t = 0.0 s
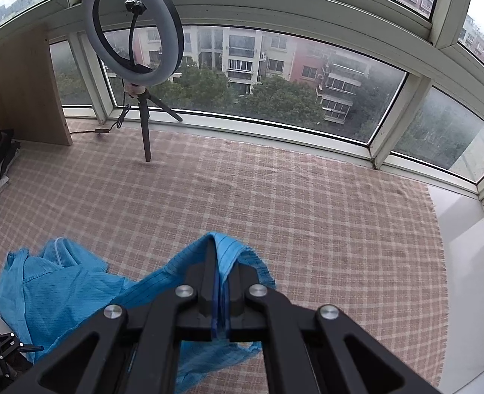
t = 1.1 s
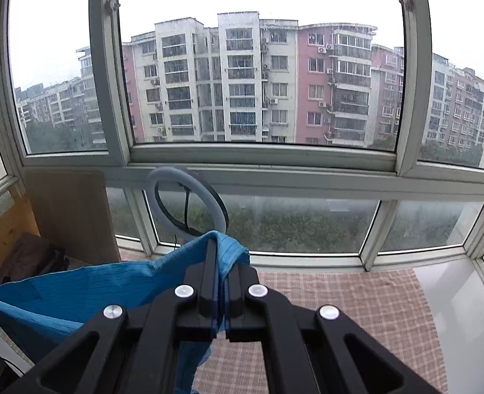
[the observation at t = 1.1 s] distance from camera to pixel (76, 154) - 66 cm.
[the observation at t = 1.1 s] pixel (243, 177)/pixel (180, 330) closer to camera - Pixel (180, 330).
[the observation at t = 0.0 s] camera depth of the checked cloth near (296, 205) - 54 cm.
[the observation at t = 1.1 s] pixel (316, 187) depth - 61 cm.
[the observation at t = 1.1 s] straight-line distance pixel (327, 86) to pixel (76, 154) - 84 cm.
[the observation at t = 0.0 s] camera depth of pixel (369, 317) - 40 cm.
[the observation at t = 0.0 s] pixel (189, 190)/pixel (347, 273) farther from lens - Pixel (189, 190).
